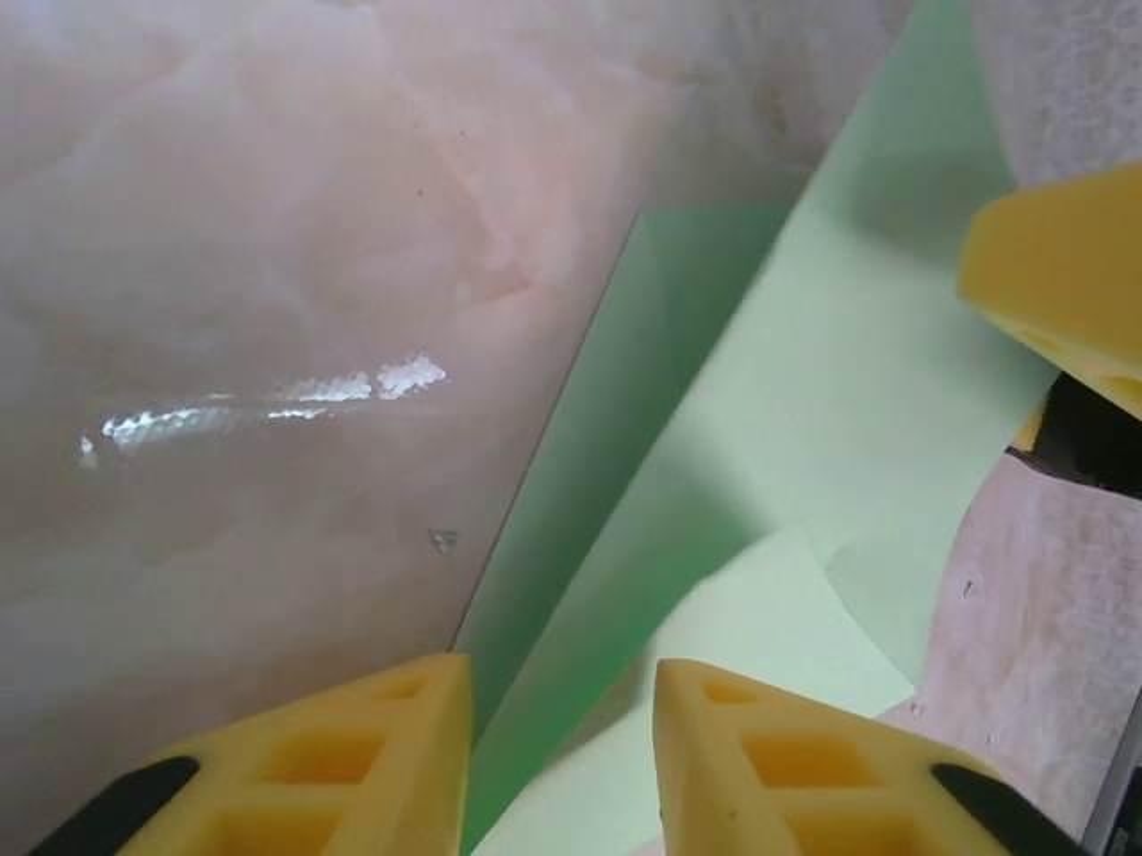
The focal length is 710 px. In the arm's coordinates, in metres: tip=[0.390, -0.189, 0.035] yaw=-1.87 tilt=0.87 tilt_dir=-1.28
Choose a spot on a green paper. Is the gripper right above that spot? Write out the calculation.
Green paper: pixel (687, 266)
Going straight down, the gripper lands at: (482, 657)
Gap right in the image ≈ 0.046 m
Gap up in the image ≈ 0.067 m
Image right, in the arm's axes = (cos(yaw), sin(yaw)) = (cos(-1.87), sin(-1.87)) = (-0.295, -0.956)
Image up, in the arm's axes = (-sin(yaw), cos(yaw)) = (0.956, -0.295)
Move = gap right · image right + gap up · image up = 0.046 · (-0.295, -0.956) + 0.067 · (0.956, -0.295) = (0.050, -0.064) m
New position = tip + move = (0.390, -0.189) + (0.050, -0.064) = (0.440, -0.253) m
Length of the move = √(0.050² + (-0.064)²) = 0.081 m
Lined up (within 0.02 m)? 0.081 ≥ 0.02, so no
